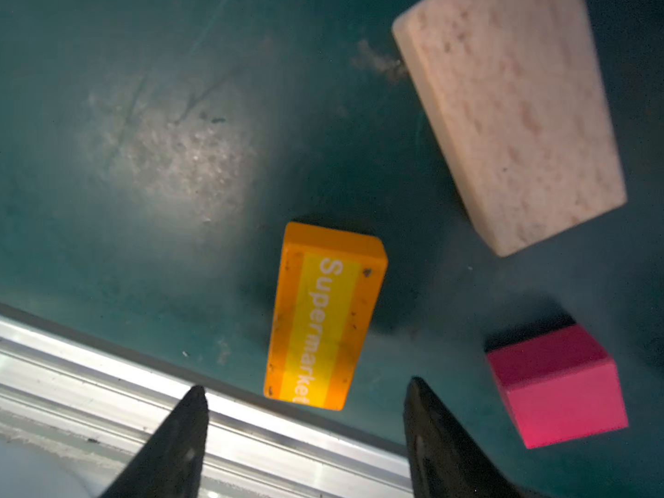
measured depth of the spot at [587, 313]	11 cm
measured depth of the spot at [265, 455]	15 cm
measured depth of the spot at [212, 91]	8 cm
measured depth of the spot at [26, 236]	10 cm
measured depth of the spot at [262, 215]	9 cm
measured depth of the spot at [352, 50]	7 cm
